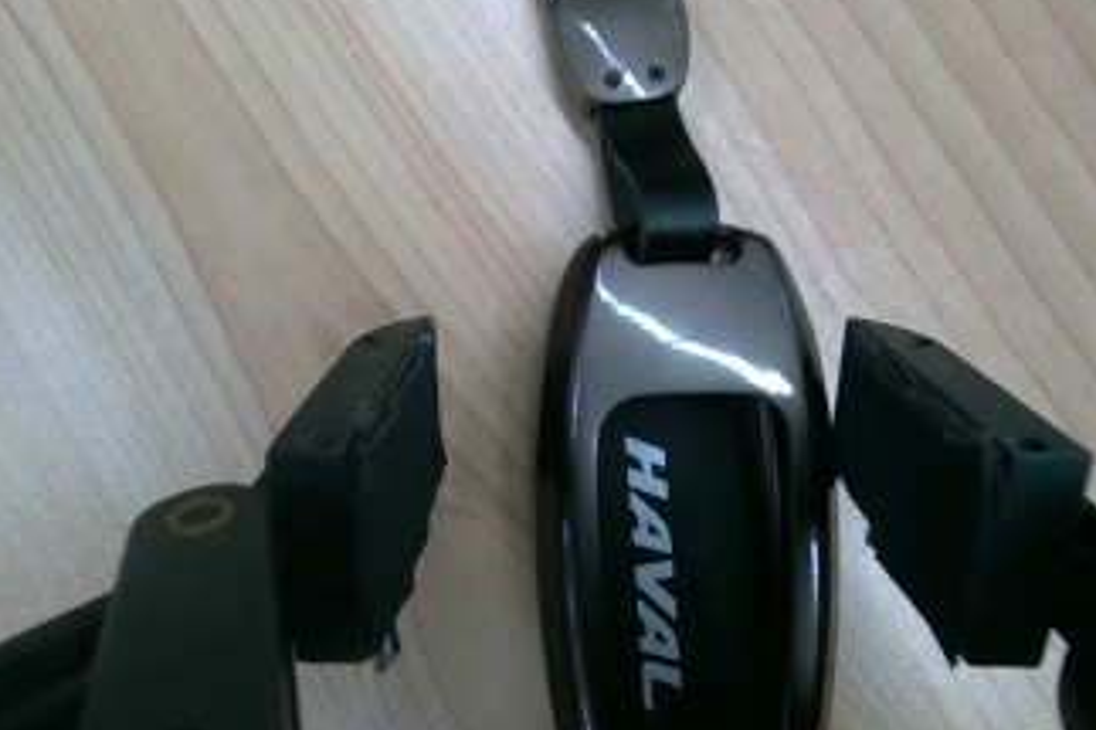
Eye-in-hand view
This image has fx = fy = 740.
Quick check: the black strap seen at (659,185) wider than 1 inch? no
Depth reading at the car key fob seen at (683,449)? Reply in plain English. Looks like 4.0 inches.
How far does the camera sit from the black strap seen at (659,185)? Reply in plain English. It's about 4.0 inches away.
